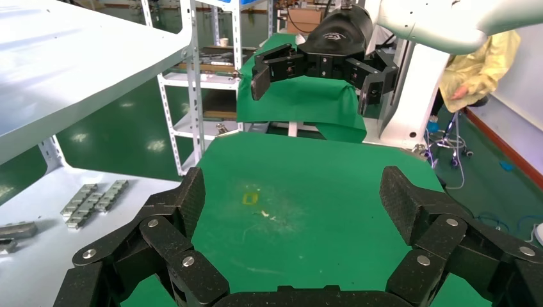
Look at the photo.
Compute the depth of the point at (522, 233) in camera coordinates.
163.8 cm
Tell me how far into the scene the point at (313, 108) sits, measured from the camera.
129.5 cm
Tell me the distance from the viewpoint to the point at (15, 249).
55.1 cm
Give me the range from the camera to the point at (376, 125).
199.6 cm
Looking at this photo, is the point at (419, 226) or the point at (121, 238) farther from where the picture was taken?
the point at (419, 226)
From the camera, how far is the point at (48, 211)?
64.0 cm
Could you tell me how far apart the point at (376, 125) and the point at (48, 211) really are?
189.0 cm
